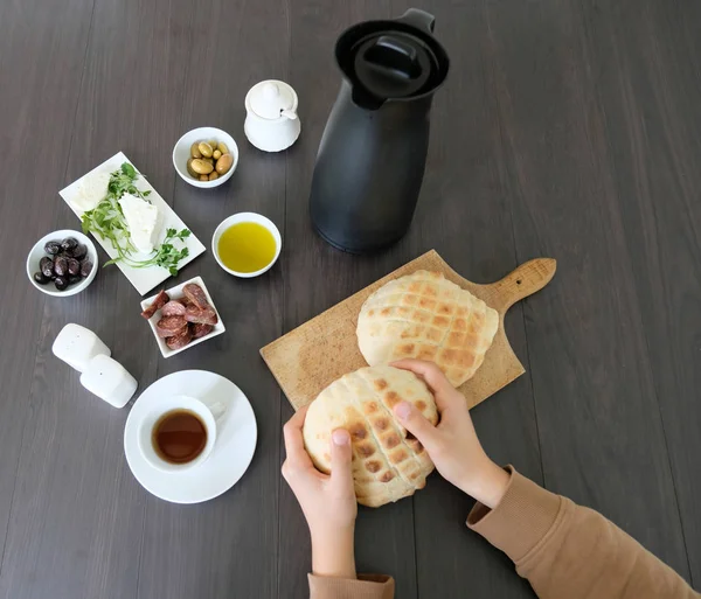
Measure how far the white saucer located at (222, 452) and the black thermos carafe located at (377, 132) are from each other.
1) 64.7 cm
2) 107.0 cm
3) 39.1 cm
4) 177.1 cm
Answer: 3)
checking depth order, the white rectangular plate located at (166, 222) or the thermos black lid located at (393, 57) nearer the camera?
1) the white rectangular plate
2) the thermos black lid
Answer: 2)
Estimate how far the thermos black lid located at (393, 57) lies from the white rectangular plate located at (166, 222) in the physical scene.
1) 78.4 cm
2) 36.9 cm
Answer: 2)
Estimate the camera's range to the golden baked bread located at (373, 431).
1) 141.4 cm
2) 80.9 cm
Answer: 2)
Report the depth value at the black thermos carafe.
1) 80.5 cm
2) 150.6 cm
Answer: 1)
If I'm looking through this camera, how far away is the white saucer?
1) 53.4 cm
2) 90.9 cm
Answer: 2)
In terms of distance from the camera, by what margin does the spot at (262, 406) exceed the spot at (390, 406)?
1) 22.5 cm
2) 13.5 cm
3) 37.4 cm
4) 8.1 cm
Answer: 2)
